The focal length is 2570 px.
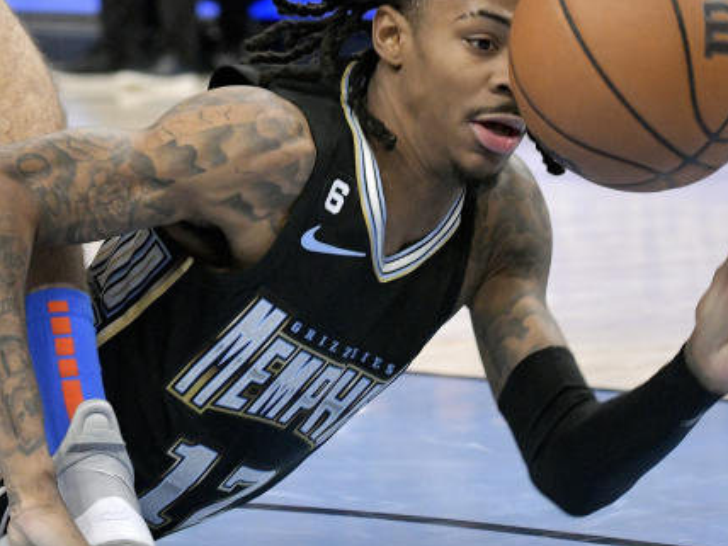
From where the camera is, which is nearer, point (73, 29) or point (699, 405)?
point (699, 405)

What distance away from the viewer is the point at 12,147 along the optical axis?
2924mm

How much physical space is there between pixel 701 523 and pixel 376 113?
800 millimetres

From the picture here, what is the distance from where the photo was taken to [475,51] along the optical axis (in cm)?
303

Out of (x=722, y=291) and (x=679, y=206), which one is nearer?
(x=722, y=291)

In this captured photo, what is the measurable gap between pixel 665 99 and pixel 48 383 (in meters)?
0.78

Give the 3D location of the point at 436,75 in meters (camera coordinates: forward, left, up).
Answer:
(3.04, -0.09, 0.23)

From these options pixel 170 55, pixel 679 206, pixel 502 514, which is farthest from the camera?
pixel 170 55

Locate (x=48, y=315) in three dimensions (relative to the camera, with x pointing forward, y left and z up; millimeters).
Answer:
(3000, 370, -50)

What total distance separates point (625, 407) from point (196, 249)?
539 millimetres

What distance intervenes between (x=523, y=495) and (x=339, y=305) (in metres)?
0.75

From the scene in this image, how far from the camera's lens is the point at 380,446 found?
4.04 meters

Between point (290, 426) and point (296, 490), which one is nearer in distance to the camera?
point (290, 426)

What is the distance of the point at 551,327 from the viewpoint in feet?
10.6

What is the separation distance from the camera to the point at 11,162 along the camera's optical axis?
289cm

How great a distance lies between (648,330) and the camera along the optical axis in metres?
5.05

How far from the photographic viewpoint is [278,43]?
3363mm

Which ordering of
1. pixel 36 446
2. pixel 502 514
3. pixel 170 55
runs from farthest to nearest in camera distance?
pixel 170 55 > pixel 502 514 > pixel 36 446

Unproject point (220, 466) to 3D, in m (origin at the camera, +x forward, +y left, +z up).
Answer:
(3.14, 0.18, -0.24)

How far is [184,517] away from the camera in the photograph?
10.6 ft

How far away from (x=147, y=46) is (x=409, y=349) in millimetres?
8029

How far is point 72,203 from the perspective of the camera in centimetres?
288

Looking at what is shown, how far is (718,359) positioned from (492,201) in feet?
1.30
